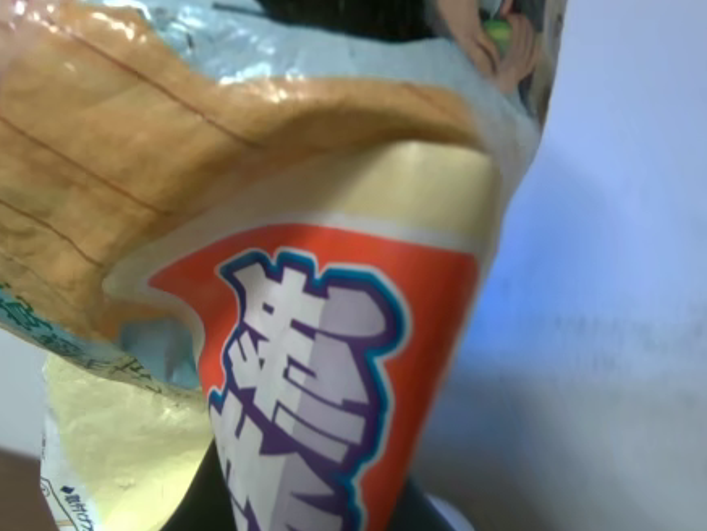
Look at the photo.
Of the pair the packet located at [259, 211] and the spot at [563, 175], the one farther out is the spot at [563, 175].
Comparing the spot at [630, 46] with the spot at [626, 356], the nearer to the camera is the spot at [630, 46].
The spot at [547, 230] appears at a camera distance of 195 millimeters.
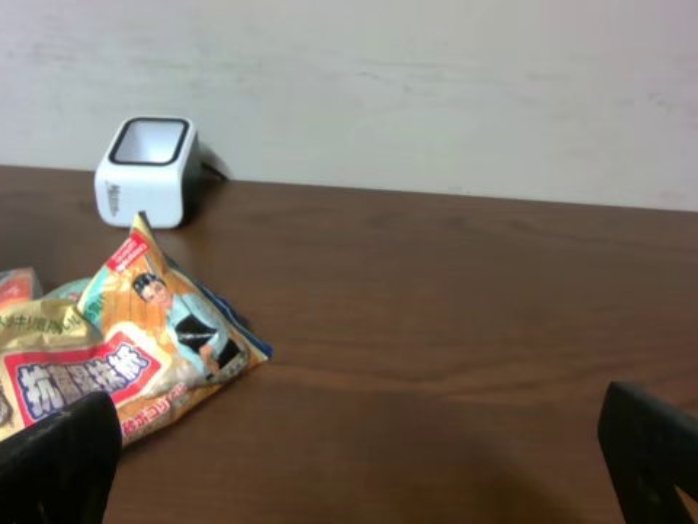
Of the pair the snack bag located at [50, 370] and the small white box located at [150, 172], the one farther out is the small white box.
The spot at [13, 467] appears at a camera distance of 67 millimeters.
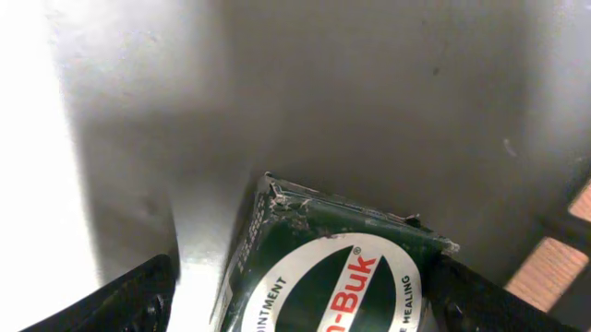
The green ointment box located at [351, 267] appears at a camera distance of 82 millimeters.
